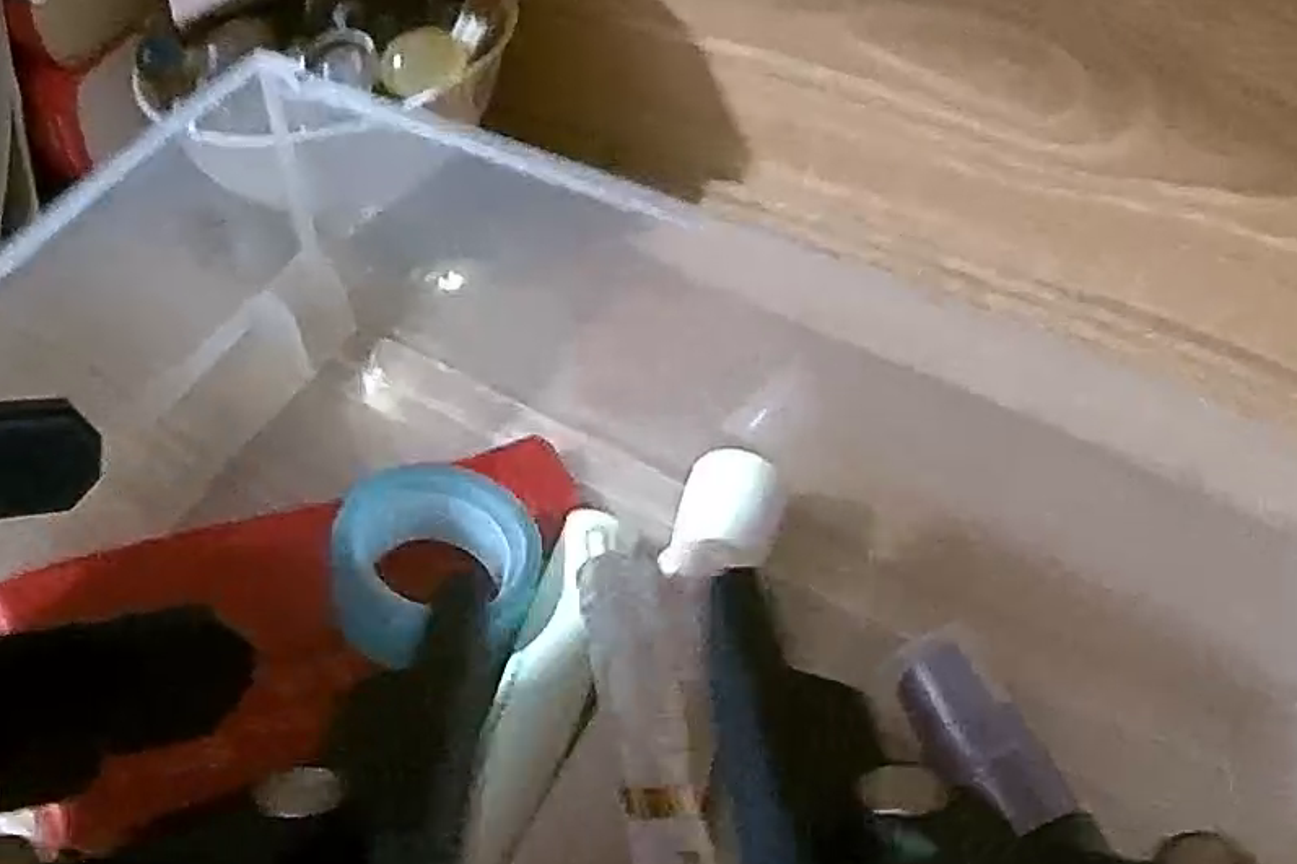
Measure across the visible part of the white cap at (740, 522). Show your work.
Actual span ~ 2.0 cm
Edges: (680, 503), (775, 534)
Span in pixels = sqrt((775 - 680)**2 + (534 - 503)**2) = 100 px
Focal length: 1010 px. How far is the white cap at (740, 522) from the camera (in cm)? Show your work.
Depth = focal length * actual span / span in pixels = 1010 * 2.0 / 100 = 20.2 cm
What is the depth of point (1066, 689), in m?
0.187
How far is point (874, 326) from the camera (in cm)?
16.4
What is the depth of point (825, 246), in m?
0.299
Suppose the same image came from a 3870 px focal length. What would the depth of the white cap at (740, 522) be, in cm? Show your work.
Depth = focal length * actual span / span in pixels = 3870 * 2.0 / 100 = 77.4 cm
